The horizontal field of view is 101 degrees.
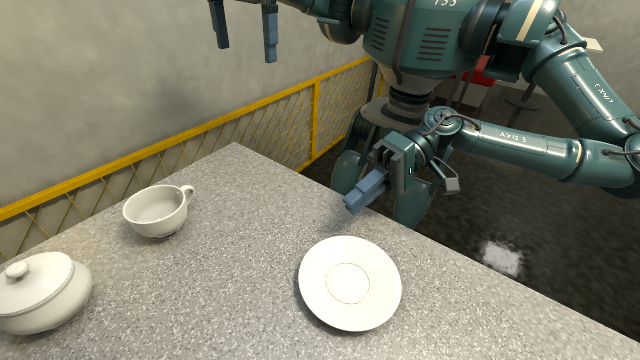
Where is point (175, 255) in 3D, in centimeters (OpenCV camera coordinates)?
(-22.9, 12.0, 42.3)

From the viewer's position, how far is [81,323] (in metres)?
0.341

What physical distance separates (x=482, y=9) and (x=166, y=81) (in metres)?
1.005

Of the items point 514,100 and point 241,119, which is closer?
point 241,119

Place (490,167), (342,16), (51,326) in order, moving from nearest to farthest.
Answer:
(51,326) → (342,16) → (490,167)

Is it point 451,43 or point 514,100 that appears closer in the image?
point 451,43

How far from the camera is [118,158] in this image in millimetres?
962

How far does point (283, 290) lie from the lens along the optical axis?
15.34 inches

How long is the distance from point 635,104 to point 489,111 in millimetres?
1832

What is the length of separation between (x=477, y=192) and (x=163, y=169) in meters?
2.042

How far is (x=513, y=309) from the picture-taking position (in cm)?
38.8

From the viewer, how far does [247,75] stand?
50.96 inches

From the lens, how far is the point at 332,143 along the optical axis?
2.350 m

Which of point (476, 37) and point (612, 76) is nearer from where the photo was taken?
point (476, 37)

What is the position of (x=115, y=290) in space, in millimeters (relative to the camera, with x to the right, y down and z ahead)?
(-287, 155, 375)

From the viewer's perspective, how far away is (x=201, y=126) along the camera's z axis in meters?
1.175

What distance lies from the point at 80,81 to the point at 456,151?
2547mm

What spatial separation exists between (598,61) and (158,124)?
15.508 feet

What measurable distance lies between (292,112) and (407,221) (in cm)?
109.8

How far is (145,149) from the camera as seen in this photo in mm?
1016

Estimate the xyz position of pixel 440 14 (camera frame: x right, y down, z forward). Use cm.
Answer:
(24.8, -34.0, 54.9)

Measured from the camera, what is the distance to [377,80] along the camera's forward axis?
8.804 ft

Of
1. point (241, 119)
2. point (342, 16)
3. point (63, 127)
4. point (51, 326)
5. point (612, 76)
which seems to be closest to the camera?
point (51, 326)
